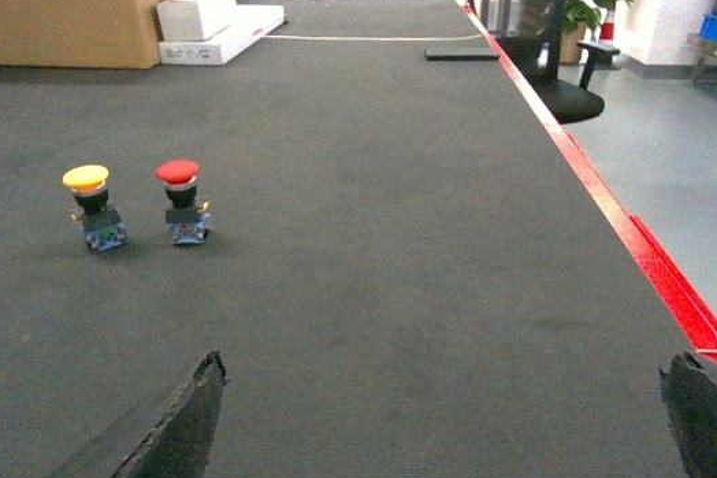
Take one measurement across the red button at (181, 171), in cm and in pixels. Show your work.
True size: about 3.8 cm
Edges: (156, 171), (199, 171)
Size in pixels = 199 - 156 = 43 px
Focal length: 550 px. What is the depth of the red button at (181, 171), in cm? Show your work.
Distance from the camera = focal length * true size / size in pixels = 550 * 3.8 / 43 = 48.6 cm
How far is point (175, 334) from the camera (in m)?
0.43
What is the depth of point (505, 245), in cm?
55.9
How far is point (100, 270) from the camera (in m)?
0.51
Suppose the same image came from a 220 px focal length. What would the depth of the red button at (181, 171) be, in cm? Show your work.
Distance from the camera = focal length * true size / size in pixels = 220 * 3.8 / 43 = 19.4 cm
